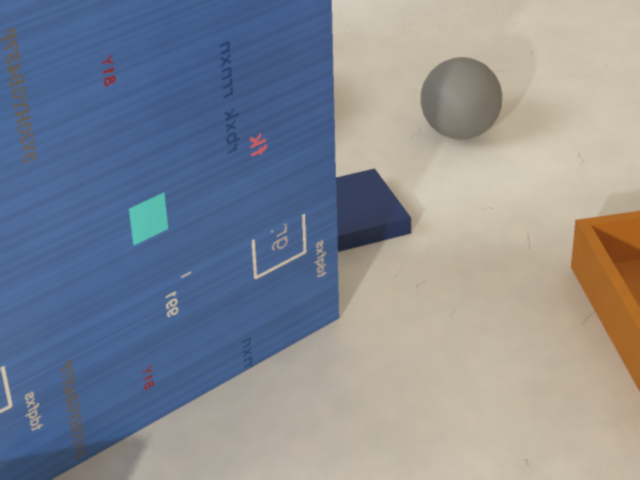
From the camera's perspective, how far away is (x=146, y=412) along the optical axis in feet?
1.97

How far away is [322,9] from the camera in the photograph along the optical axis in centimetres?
56.1

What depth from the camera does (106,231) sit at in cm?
54.0

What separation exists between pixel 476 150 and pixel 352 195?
8.4 centimetres

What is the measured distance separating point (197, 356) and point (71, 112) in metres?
0.14

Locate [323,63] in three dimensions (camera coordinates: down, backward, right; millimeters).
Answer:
(-69, -575, 1)

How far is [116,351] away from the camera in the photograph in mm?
573

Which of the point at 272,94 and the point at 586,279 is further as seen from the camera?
the point at 586,279

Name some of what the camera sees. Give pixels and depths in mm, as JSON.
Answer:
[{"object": "ball", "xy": [461, 98], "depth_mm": 744}]

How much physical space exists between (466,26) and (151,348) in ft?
1.20

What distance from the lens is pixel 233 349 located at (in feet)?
2.03

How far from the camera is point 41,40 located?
1.583 feet

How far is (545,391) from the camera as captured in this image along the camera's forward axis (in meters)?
0.62

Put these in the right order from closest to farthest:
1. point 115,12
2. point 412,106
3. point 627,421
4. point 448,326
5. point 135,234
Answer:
1. point 115,12
2. point 135,234
3. point 627,421
4. point 448,326
5. point 412,106

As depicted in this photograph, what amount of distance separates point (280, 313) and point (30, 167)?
0.525ft

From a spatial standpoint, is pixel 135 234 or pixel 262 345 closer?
pixel 135 234

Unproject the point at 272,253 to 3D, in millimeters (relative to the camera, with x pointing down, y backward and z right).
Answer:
(6, -607, -20)

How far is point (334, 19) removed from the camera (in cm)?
88.2
